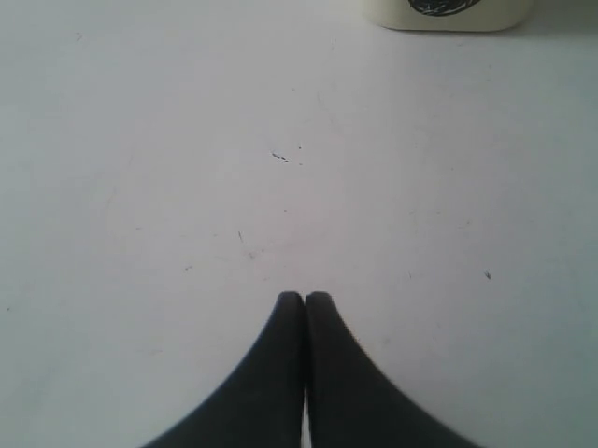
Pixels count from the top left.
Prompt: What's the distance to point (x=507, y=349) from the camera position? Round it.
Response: 22 centimetres.

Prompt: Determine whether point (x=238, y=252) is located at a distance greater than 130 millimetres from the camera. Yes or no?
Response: Yes.

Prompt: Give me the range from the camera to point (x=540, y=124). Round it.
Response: 33 centimetres.

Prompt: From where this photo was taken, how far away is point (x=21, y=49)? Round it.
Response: 43 centimetres.

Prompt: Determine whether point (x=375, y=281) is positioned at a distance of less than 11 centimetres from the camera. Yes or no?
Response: No.

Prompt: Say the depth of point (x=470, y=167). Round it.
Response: 30 centimetres.

